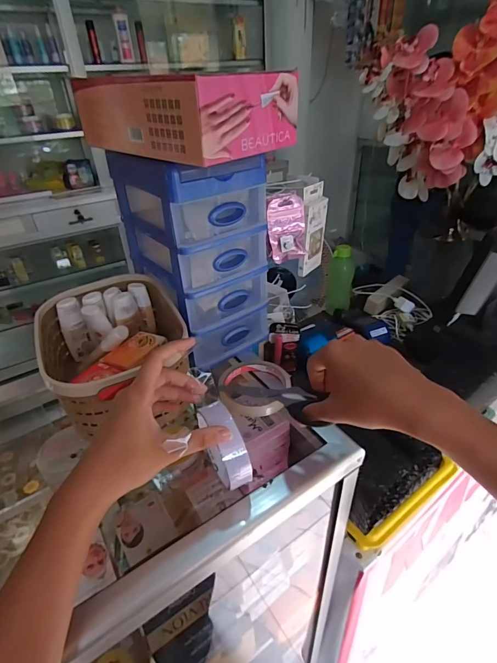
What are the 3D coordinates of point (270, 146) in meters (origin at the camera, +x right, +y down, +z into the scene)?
(0.023, -0.189, 0.371)

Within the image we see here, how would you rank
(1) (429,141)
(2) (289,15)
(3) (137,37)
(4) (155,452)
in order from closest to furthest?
(4) (155,452)
(1) (429,141)
(3) (137,37)
(2) (289,15)

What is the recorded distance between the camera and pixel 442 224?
937 mm

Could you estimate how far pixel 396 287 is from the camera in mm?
1067

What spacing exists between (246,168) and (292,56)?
1966mm

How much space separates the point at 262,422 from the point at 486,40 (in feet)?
2.668

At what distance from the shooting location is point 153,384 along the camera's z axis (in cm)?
30.8

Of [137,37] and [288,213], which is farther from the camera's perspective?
[137,37]

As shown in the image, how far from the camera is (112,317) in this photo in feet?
1.654

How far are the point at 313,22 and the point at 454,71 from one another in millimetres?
1521

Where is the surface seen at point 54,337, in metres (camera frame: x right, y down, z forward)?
(-0.259, 0.008, 0.485)

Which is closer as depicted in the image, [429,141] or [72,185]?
[429,141]

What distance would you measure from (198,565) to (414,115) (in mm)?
921

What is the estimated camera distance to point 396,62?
72.8 cm

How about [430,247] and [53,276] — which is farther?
[53,276]

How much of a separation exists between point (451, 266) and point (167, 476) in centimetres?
87.2

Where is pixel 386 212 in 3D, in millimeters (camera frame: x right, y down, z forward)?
(889, -765, 2341)

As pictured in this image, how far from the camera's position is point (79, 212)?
1495 millimetres

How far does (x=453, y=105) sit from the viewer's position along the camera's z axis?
0.738 metres

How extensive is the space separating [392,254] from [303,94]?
108.9 cm

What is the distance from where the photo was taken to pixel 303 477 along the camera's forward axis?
0.374 meters

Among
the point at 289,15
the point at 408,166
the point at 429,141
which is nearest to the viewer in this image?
the point at 429,141

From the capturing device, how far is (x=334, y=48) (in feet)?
7.106
